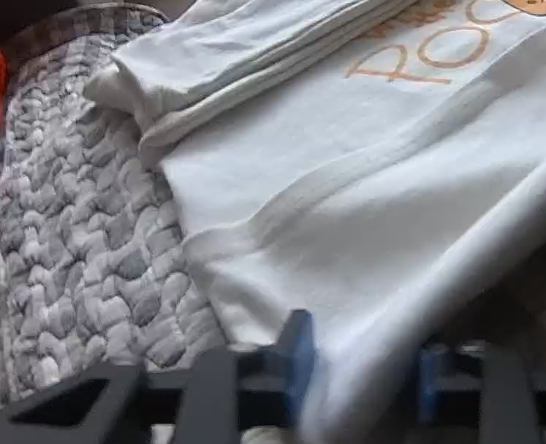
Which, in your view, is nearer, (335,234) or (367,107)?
(335,234)

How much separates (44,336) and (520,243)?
206 mm

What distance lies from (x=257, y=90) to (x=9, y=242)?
0.170m

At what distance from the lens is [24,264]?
27.7cm

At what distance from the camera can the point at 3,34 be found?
0.569 metres

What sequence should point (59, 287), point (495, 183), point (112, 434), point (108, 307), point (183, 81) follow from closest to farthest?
1. point (112, 434)
2. point (495, 183)
3. point (108, 307)
4. point (59, 287)
5. point (183, 81)

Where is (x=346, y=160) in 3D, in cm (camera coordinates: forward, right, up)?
(20.6, 2.8, 2.3)

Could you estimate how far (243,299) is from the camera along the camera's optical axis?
0.604 ft

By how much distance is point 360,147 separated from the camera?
223 mm

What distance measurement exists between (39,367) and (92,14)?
0.482 m

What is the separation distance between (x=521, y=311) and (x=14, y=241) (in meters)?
0.268

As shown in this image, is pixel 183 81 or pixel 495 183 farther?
pixel 183 81

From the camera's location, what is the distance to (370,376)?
5.01 inches

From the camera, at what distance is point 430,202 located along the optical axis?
18.0cm

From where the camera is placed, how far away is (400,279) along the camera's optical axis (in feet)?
0.552

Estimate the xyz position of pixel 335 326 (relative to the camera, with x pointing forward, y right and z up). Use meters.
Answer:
(0.161, 0.018, -0.031)

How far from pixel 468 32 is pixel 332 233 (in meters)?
0.137

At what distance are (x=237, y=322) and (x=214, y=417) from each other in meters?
0.100

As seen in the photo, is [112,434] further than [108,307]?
No

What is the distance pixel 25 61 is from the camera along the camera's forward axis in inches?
22.65

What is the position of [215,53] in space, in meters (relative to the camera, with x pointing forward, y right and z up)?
(0.303, -0.035, 0.095)

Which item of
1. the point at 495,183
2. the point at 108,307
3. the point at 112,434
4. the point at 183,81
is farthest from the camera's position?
the point at 183,81

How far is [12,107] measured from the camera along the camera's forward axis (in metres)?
0.432
